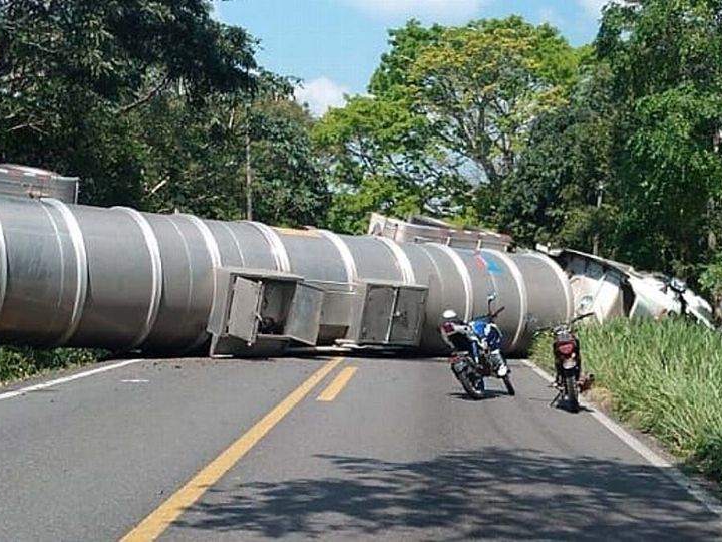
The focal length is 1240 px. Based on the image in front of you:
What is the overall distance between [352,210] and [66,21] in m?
24.6

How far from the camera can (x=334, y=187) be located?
5186 centimetres

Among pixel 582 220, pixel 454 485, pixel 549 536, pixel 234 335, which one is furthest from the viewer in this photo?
pixel 582 220

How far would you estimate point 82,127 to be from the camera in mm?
28657

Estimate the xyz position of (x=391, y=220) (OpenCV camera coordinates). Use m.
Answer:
(0.74, -1.22, 29.85)

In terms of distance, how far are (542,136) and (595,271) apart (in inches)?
548

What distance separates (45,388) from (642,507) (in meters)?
8.76

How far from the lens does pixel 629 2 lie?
26.6m

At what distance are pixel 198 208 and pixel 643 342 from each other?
89.7 ft

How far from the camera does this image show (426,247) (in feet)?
89.0

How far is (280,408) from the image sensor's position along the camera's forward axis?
44.4ft

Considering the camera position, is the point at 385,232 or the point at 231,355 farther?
the point at 385,232

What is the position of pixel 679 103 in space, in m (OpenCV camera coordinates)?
(6.10, -3.20, 23.69)

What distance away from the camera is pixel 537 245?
4110 centimetres

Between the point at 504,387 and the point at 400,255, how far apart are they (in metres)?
8.80

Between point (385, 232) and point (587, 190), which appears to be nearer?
point (385, 232)

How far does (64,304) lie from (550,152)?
2504 centimetres

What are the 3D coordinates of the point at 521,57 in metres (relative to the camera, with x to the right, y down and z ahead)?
(6.06, -8.02, 46.60)

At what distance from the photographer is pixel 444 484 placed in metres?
8.93

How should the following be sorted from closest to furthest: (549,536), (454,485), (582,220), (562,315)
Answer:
(549,536), (454,485), (562,315), (582,220)

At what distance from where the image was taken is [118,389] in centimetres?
1512

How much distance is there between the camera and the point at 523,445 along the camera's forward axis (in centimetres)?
1140

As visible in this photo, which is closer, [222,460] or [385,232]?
[222,460]
